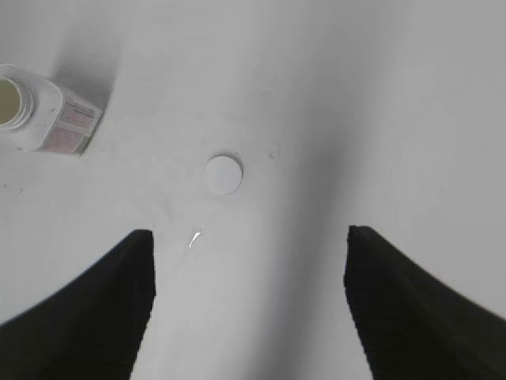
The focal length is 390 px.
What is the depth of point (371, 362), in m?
0.103
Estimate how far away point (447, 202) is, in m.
0.393
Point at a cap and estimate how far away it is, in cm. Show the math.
Position in the image: (224, 174)
Edges: (223, 153), (223, 195)
Apparent size = 195 - 153 = 42 px
Real size: about 4.2 cm
Distance = focal length * real size / apparent size = 390 * 4.2 / 42 = 39.0 cm
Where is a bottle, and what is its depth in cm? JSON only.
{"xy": [47, 114], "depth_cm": 29.4}
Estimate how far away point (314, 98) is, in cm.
39.1
